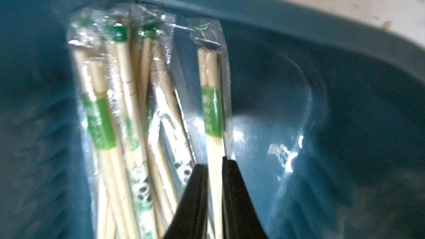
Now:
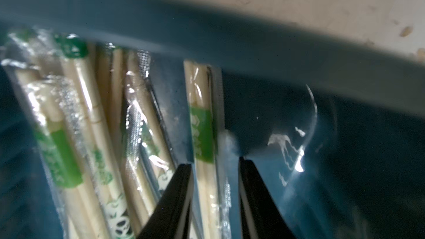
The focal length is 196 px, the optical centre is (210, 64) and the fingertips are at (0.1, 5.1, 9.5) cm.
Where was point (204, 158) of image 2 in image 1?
[214, 134]
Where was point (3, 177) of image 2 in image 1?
[47, 145]
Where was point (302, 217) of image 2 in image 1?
[300, 192]
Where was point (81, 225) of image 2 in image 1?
[111, 186]
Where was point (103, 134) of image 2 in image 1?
[134, 106]
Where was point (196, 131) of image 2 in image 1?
[207, 109]
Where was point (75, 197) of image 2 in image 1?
[108, 160]
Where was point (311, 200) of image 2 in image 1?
[308, 176]
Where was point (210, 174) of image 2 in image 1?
[218, 147]
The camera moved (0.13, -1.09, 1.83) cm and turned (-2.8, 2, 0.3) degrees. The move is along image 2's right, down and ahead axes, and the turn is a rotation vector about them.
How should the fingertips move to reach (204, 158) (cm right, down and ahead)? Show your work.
In image 1: (214, 134)
Lens distortion: small
Without the rotation = (214, 134) rotated by (2.8, -2, -0.3) degrees = (207, 123)
Parallax in y = 123 − 158 = -35 px
Pixels from centre = 123 − 64 = 59 px
Depth = (focal length × move down − pixels from centre × move ahead) / parallax = (196 × (-1.09) − 59 × 1.83) / (-35) = (-213.64 − 107.97) / (-35) = -321.61 / (-35) = 9.2 cm
Right of the camera ≈ -0.3 cm
Down from the camera ≈ 4.1 cm
From the fingertips = (right, down, depth) − fingertips = (-0.3, 4.1, 9.2) − (0.1, 5.1, 9.5) = (-0.4, -1.0, -0.3) cm
Between the fingers? yes
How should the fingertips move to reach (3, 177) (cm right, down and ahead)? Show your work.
In image 1: (47, 145)
Lens distortion: small
Without the rotation = (47, 145) rotated by (2.8, -2, -0.3) degrees = (39, 137)
Parallax in y = 137 − 177 = -40 px
Pixels from centre = 137 − 64 = 73 px
Depth = (focal length × move down − pixels from centre × move ahead) / parallax = (196 × (-1.09) − 73 × 1.83) / (-40) = (-213.64 − 133.59) / (-40) = -347.23 / (-40) = 8.7 cm
Right of the camera ≈ -9.3 cm
Down from the camera ≈ 4.7 cm
From the fingertips = (right, down, depth) − fingertips = (-9.3, 4.7, 8.7) − (0.1, 5.1, 9.5) = (-9.4, -0.4, -0.8) cm
Between the fingers? no
